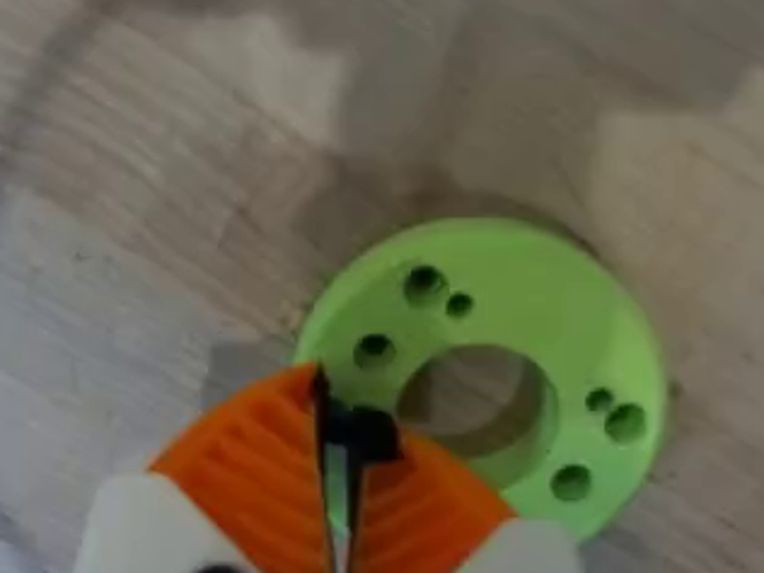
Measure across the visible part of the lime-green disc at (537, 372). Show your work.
Real size ≈ 8.0 cm
Endpoints: (357, 259), (656, 447)
Size in the image = √((656 − 357)² + (447 − 259)²) = 353 px
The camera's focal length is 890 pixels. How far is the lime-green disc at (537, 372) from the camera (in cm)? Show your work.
Distance from the camera = focal length × real size / size in the image = 890 × 8.0 / 353 = 20.2 cm
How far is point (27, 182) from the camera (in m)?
0.21
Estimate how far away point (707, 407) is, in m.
0.22
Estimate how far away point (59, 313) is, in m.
0.22
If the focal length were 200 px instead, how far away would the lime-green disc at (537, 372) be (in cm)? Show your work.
Distance from the camera = focal length × real size / size in the image = 200 × 8.0 / 353 = 4.5 cm
